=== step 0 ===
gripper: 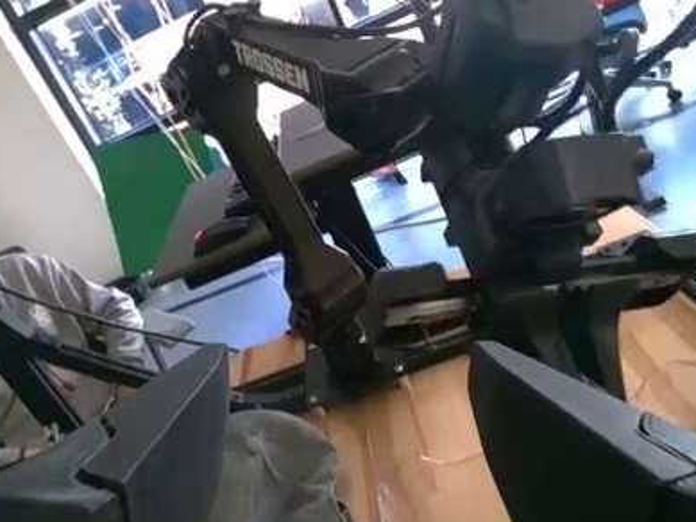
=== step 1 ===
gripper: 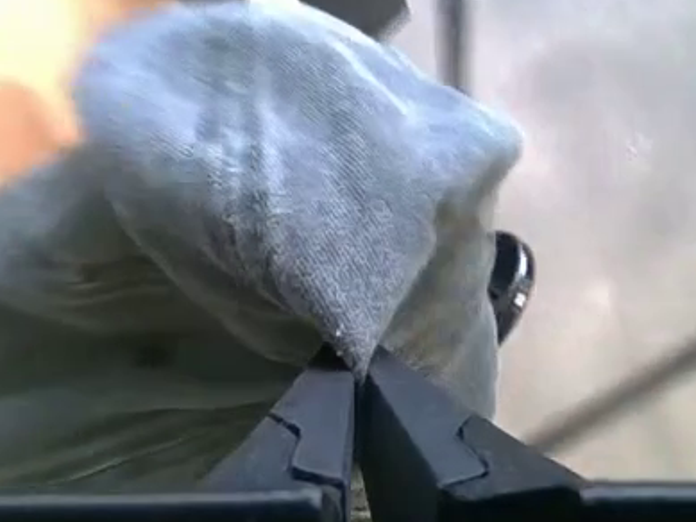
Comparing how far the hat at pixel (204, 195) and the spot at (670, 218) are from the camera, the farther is the spot at (670, 218).
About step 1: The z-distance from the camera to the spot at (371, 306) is 10.4cm.
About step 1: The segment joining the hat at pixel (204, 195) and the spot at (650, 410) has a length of 156.2cm.
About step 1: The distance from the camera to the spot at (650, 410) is 143.0cm.
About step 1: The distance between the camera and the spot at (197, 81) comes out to 12.0cm.
